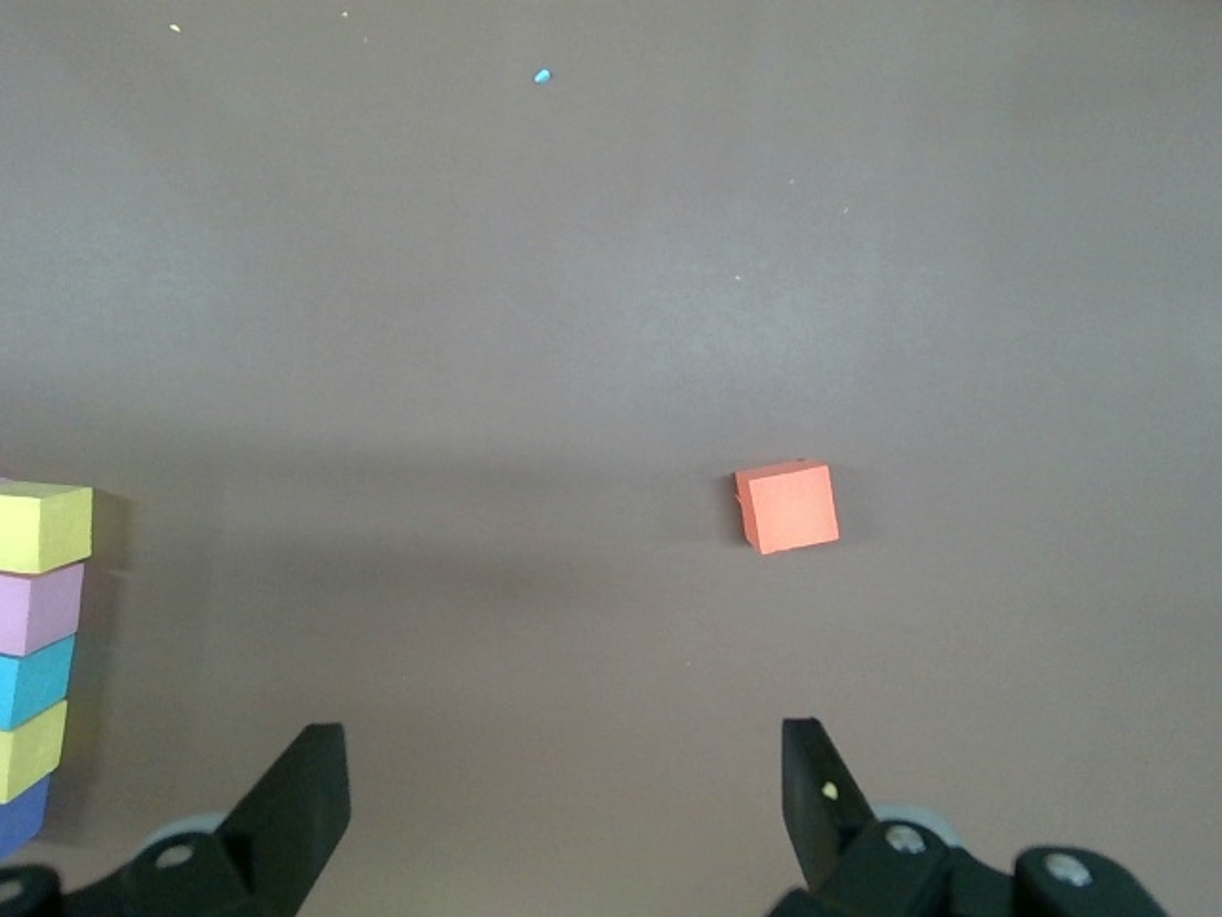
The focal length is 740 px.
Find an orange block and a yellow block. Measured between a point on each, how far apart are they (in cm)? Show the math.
Orange block: at (787, 501), depth: about 56.0 cm
Yellow block: at (44, 516), depth: about 56.4 cm
Difference in the image plane: about 57.1 cm
Depth difference = 56.4 - 56.0 = 0.4 cm
Total distance = sqrt(difference in the image plane^2 + depth difference^2) = sqrt(57.1^2 + 0.4^2) = 57.1 cm
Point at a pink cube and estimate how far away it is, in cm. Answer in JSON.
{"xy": [41, 606], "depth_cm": 58.4}
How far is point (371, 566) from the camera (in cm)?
62.5
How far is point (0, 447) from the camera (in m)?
0.61
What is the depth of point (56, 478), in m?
0.61
